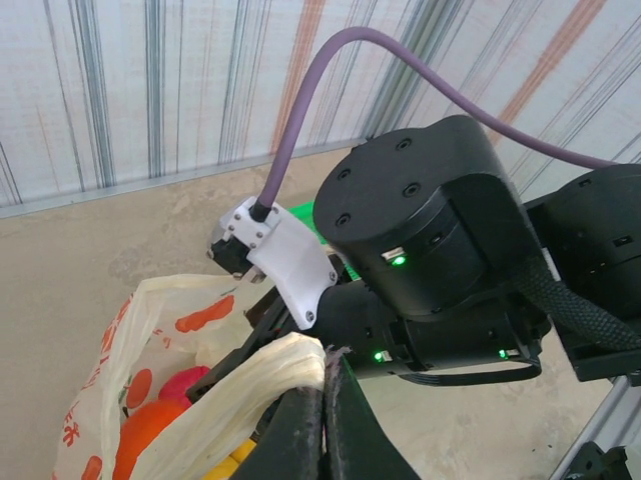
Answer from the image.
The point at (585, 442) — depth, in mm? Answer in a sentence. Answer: Its depth is about 591 mm.
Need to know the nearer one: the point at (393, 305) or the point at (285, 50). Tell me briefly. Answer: the point at (393, 305)
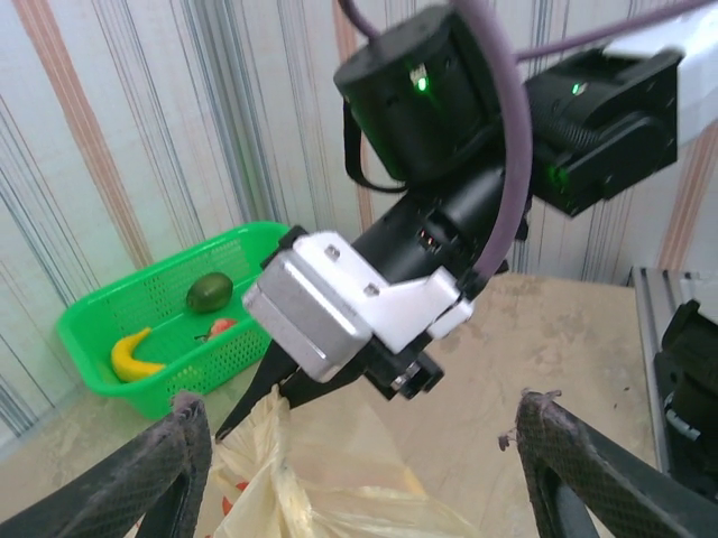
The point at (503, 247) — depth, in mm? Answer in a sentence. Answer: Its depth is about 140 mm.
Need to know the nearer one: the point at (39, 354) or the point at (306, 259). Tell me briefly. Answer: the point at (306, 259)
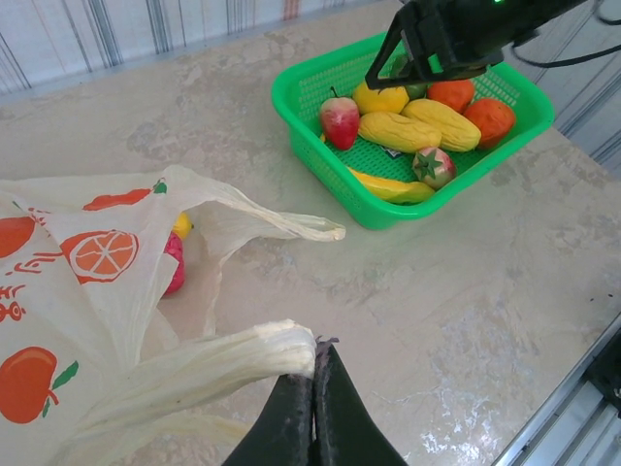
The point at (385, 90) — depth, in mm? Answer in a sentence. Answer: Its depth is about 557 mm.
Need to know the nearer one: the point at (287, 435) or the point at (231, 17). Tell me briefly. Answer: the point at (287, 435)
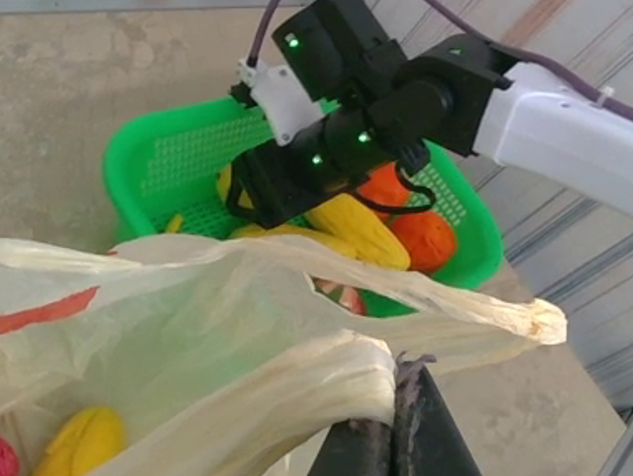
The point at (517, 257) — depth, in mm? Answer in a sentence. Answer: Its depth is about 898 mm.
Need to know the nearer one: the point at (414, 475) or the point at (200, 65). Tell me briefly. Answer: the point at (414, 475)
